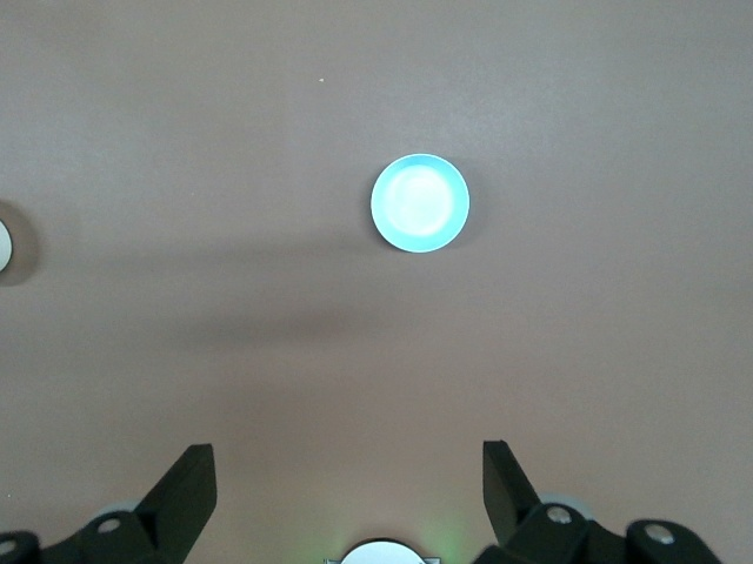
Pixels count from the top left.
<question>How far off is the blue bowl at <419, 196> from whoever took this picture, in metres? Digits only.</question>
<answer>0.591</answer>
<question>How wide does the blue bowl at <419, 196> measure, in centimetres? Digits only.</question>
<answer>12.3</answer>
